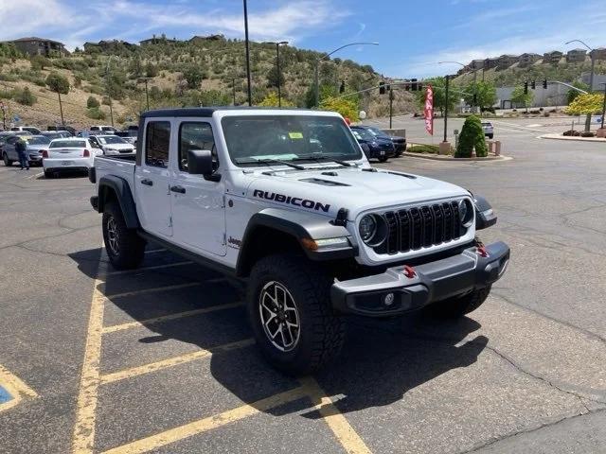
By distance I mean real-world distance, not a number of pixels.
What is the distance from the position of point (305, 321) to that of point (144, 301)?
258 centimetres

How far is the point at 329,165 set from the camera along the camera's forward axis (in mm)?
4902

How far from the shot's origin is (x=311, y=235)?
132 inches

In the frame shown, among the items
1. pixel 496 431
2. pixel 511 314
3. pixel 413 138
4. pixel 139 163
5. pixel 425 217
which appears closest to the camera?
pixel 496 431

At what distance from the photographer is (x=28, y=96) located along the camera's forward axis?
63.0m

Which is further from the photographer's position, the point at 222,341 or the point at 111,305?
the point at 111,305

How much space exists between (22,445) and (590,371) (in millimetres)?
3714

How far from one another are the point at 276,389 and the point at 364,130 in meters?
22.7

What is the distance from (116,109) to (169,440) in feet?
254

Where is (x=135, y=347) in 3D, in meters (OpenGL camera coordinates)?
(-1.36, -0.98, -4.37)

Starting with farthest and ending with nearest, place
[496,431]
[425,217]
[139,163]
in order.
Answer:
1. [139,163]
2. [425,217]
3. [496,431]

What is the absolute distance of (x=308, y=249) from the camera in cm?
338

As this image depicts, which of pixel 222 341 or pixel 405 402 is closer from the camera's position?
pixel 405 402

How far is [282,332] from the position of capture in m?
3.86

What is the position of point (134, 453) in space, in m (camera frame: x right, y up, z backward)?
(-0.92, -1.25, -2.96)

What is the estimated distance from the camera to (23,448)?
9.88ft

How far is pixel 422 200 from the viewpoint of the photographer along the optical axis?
3.82 meters

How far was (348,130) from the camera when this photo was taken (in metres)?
5.50

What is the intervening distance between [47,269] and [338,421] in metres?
5.04

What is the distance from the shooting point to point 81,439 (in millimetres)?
3090

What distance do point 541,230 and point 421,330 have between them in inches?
197

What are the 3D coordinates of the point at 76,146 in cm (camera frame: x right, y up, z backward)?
(-872, 311, -2066)
